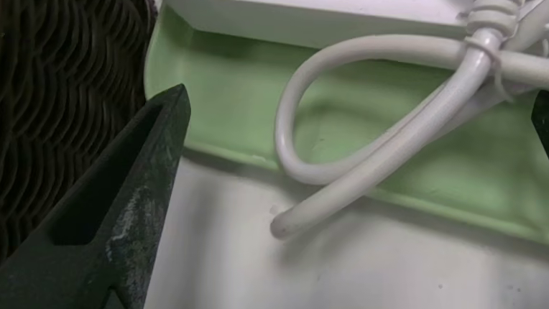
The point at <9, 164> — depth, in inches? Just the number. 5.2
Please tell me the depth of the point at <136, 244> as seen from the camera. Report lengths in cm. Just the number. 9.0
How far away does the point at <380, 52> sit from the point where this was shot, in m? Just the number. 0.120
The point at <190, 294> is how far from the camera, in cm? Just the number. 18.5
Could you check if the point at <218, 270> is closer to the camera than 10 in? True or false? True
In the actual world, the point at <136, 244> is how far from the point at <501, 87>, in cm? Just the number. 8.4
